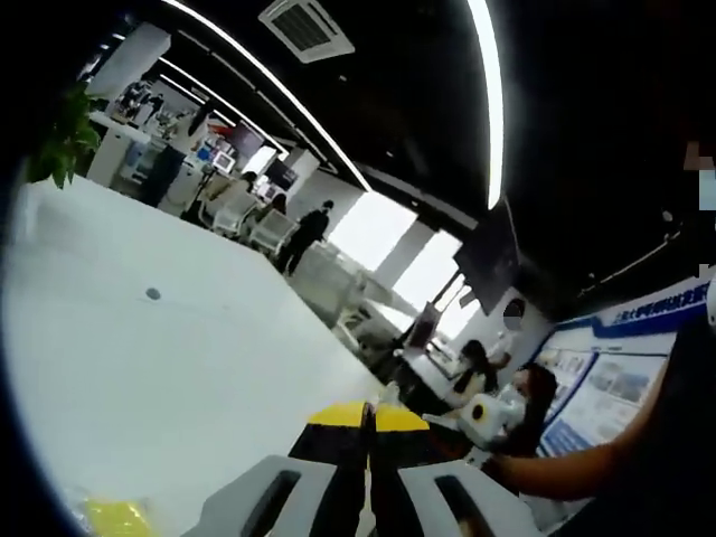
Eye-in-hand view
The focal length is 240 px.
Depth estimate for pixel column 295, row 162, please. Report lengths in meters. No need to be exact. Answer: 5.19
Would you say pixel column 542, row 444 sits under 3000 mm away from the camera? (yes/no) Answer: Yes.
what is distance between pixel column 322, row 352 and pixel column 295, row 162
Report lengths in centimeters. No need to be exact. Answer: 591
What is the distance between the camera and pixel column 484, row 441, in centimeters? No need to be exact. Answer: 24
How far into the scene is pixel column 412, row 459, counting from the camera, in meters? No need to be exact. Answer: 0.06
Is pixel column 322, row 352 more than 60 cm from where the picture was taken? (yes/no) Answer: Yes.
